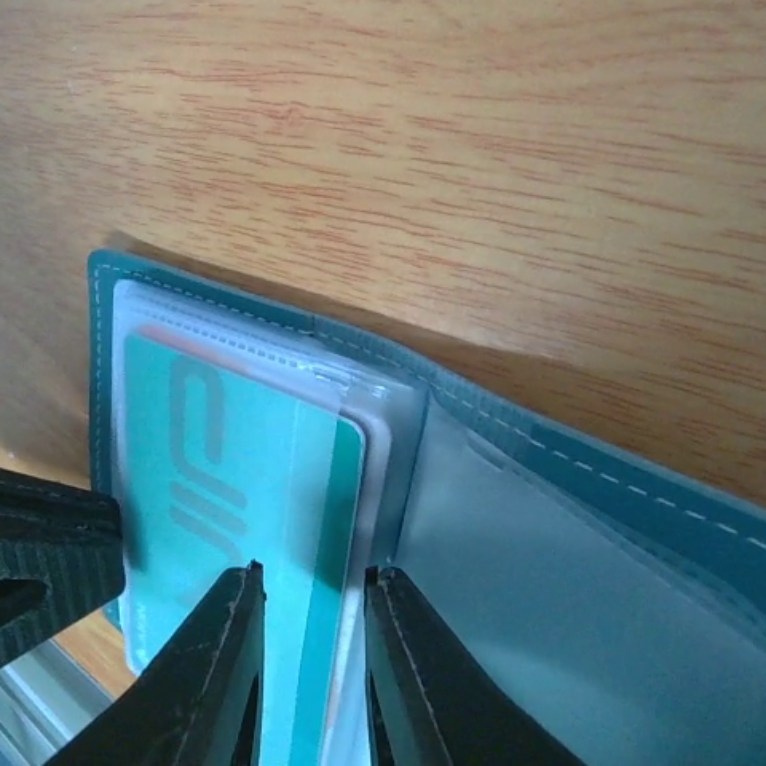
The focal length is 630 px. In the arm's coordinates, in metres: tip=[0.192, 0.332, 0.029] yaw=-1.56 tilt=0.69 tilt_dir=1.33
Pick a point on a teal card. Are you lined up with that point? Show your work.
Teal card: pixel (241, 469)
Where the gripper would land if lowered vertically: (339, 581)
Offset right in the picture ~ -0.021 m
Offset up in the picture ~ 0.014 m
Picture right, in the arm's axes = (cos(yaw), sin(yaw)) = (cos(-1.56), sin(-1.56)) = (0.011, -1.000)
Picture up, in the arm's axes = (-sin(yaw), cos(yaw)) = (1.000, 0.011)
Move = offset right * picture right + offset up * picture up = -0.021 * (0.011, -1.000) + 0.014 * (1.000, 0.011) = (0.014, 0.021) m
New position = tip + move = (0.192, 0.332) + (0.014, 0.021) = (0.206, 0.353) m
Length of the move = sqrt(0.014**2 + 0.021**2) = 0.025 m
Lined up (within 0.02 m)? 0.025 >= 0.02, so no
